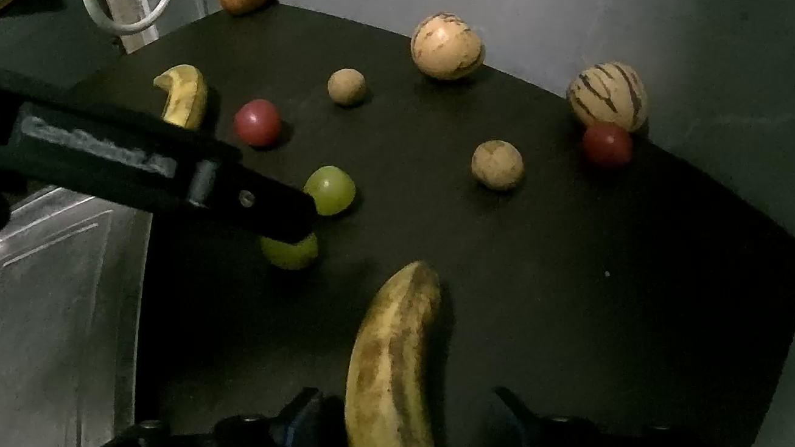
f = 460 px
If you widened the canvas to add room next to the grape at (332, 189) on the side away from the small brown round fruit at (498, 165), which edge would you extend, left or right?
left
Which edge of the image, left or right, should be trimmed inward to remove the small brown round fruit at (498, 165) while keeping the grape at (332, 189)?
right
Turning the image 90 degrees counterclockwise, in which half would the metal tray at (41, 387) land, top or bottom?
bottom
Sweeping your eyes across from the right edge, would the metal tray at (41, 387) be seen after or before the midpoint?
after
